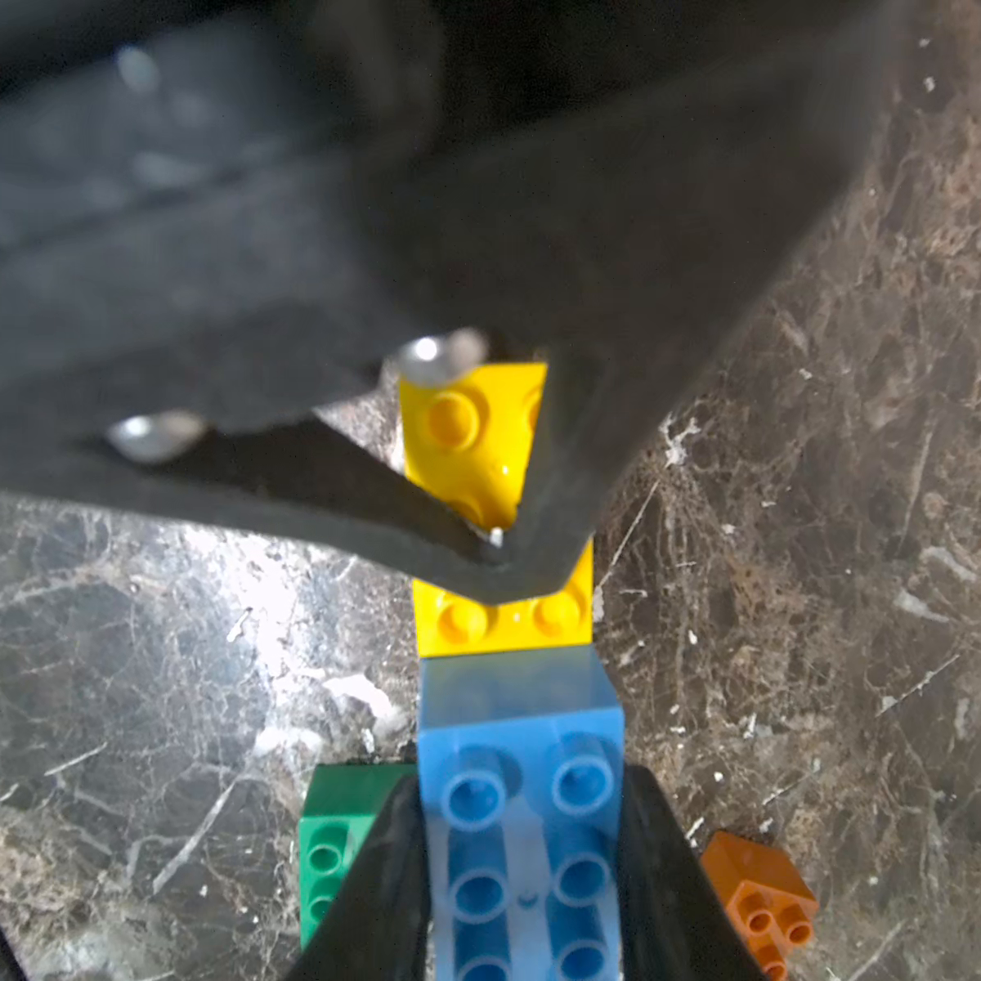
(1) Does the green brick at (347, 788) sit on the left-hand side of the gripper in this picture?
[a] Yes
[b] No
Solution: a
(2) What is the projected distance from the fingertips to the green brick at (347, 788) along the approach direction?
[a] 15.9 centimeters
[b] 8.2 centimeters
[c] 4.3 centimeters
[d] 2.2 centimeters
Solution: c
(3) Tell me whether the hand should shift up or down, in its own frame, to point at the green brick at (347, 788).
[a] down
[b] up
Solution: a
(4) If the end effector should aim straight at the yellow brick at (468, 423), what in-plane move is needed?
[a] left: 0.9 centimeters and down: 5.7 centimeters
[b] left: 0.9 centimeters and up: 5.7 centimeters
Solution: b
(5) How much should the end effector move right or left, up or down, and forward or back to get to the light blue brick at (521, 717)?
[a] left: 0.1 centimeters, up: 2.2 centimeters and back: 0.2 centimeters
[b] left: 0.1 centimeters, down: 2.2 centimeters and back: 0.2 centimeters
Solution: a
